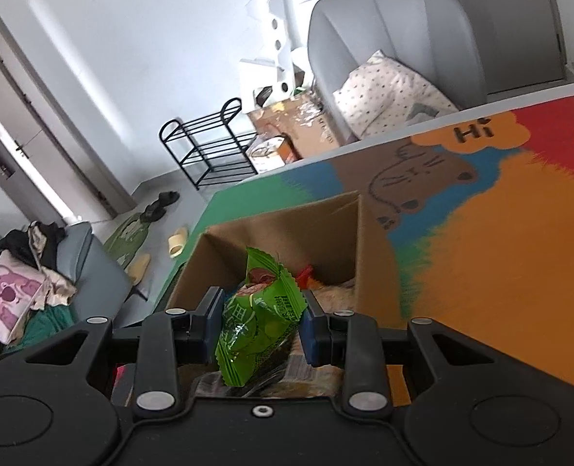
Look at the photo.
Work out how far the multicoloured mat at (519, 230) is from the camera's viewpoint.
Roughly 11.3 inches from the viewpoint.
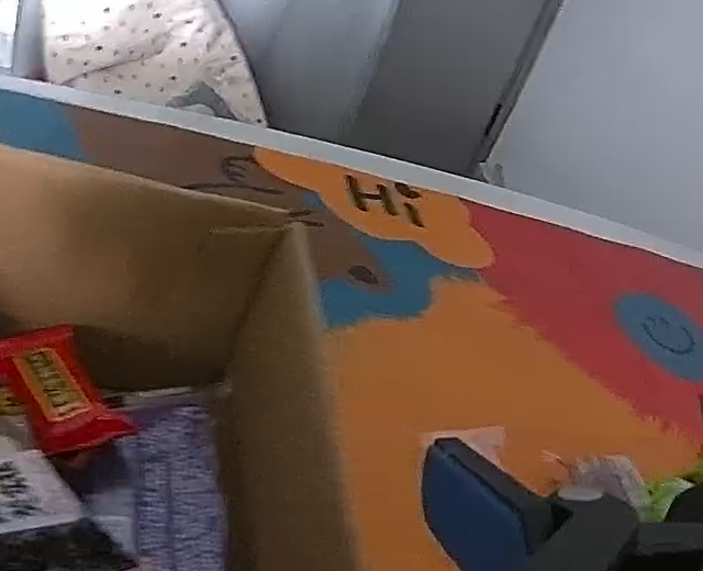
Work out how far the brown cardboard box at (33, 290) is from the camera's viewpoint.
Roughly 10.8 inches from the viewpoint.
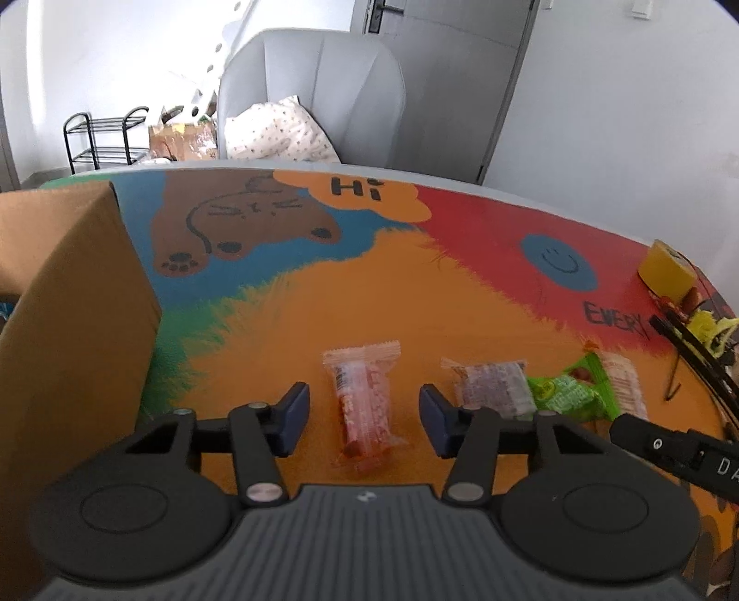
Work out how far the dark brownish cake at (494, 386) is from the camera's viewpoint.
Roughly 6.3 inches from the viewpoint.
